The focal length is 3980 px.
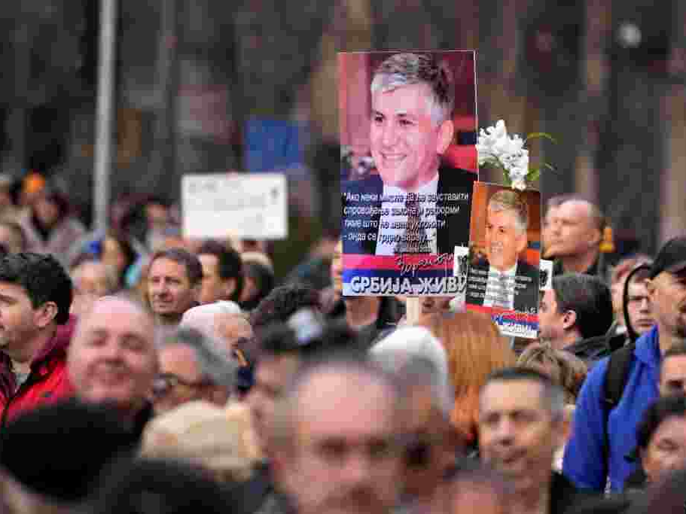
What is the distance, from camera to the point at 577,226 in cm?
2307

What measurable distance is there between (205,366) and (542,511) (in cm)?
148

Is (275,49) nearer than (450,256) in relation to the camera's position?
No

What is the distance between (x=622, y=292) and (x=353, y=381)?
10.9 m

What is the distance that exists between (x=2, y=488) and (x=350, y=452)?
209 cm

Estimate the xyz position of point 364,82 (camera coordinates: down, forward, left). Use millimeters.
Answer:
(-785, 17883, -98)

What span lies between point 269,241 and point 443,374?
99.0 ft

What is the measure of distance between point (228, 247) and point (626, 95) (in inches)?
1789

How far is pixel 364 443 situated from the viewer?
10.2m

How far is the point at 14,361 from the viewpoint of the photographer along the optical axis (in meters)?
17.4

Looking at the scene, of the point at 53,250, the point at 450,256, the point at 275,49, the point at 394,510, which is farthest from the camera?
the point at 275,49

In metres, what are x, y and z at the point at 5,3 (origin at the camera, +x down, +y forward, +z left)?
(-4.50, 70.64, 5.98)

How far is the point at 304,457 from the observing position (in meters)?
10.3

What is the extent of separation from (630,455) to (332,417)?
13.4 ft

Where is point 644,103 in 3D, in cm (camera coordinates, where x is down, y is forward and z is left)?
(-262, 6792, -515)

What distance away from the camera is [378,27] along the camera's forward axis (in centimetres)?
6179

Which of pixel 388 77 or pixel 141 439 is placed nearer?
pixel 141 439

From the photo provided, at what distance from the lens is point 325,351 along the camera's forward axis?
11.8 meters

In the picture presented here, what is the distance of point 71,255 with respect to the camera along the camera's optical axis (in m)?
35.1

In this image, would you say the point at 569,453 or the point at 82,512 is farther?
the point at 569,453

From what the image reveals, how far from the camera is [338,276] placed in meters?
22.5

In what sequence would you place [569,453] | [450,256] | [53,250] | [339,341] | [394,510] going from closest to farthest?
[394,510]
[339,341]
[569,453]
[450,256]
[53,250]

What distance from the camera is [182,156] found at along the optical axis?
53643 mm
